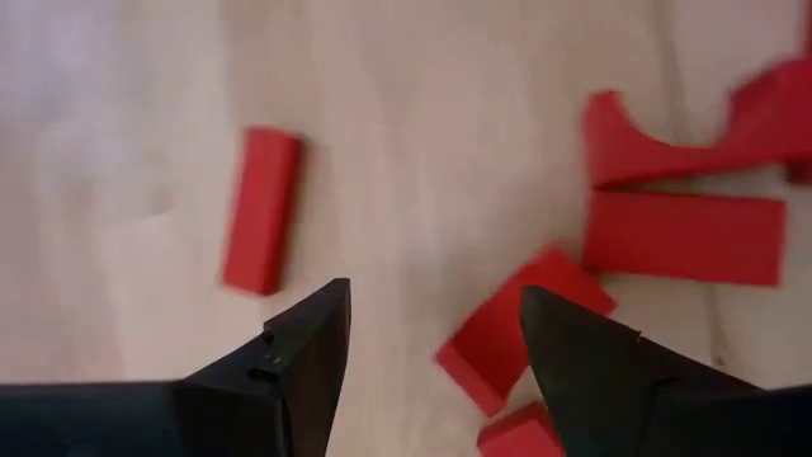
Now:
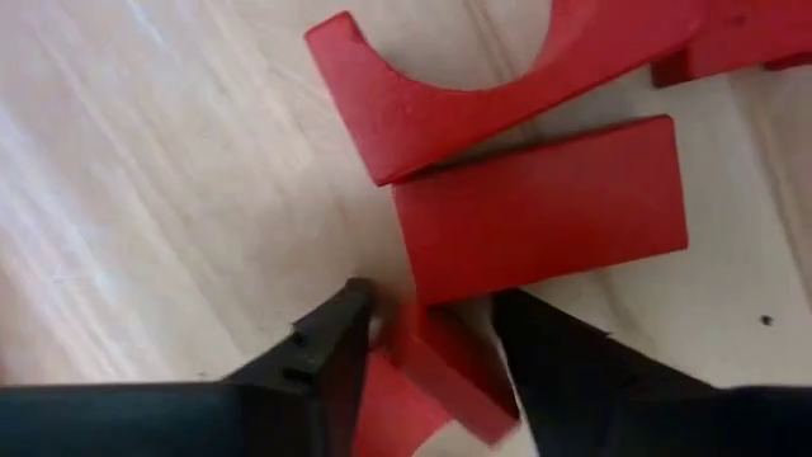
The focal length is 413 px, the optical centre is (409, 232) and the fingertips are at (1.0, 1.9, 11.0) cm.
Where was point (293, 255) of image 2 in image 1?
[515, 214]
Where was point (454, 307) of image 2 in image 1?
[600, 273]
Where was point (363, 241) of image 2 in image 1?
[556, 220]
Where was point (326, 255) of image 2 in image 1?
[533, 220]
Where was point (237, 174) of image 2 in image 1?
[505, 162]
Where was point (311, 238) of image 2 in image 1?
[529, 209]
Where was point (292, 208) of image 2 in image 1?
[526, 189]
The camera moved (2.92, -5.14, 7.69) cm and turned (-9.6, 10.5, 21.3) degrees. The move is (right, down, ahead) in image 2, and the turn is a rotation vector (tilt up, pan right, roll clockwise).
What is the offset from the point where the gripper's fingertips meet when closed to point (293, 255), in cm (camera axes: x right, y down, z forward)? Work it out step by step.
Same point in image 1: (515, 214)
Lens distortion: small
Corrected for the turn = (515, 214) rotated by (9.6, -10.5, -21.3) degrees = (414, 123)
Parallax in y = 123 - 255 = -132 px
Pixels from centre = 123 - 232 = -109 px
Depth = (focal length · move down - pixels from centre · move ahead) / parallax = (413 · (-5.14) - (-109) · 7.69) / (-132) = (-2122.82 - (-838.21)) / (-132) = -1284.61 / (-132) = 9.7 cm
Right of the camera = (x - centre x) · depth / focal length = (293 - 409) · 9.7 / 413 = -2.7 cm
Down from the camera = (y - centre y) · depth / focal length = (255 - 232) · 9.7 / 413 = 0.5 cm
Offset = (right, down, depth) - fingertips = (-2.7, 0.5, 9.7) - (1.0, 1.9, 11.0) = (-3.7, -1.4, -1.3) cm
Would the fingertips close on that exact spot? maybe
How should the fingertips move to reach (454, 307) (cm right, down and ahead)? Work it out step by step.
Same point in image 1: (600, 273)
Lens distortion: small
Corrected for the turn = (600, 273) rotated by (9.6, -10.5, -21.3) degrees = (507, 150)
Parallax in y = 150 - 307 = -157 px
Pixels from centre = 150 - 232 = -82 px
Depth = (focal length · move down - pixels from centre · move ahead) / parallax = (413 · (-5.14) - (-82) · 7.69) / (-157) = (-2122.82 - (-630.58)) / (-157) = -1492.24 / (-157) = 9.5 cm
Right of the camera = (x - centre x) · depth / focal length = (454 - 409) · 9.5 / 413 = 1.0 cm
Down from the camera = (y - centre y) · depth / focal length = (307 - 232) · 9.5 / 413 = 1.7 cm
Offset = (right, down, depth) - fingertips = (1.0, 1.7, 9.5) - (1.0, 1.9, 11.0) = (0.0, -0.2, -1.5) cm
Would the fingertips close on that exact spot? yes
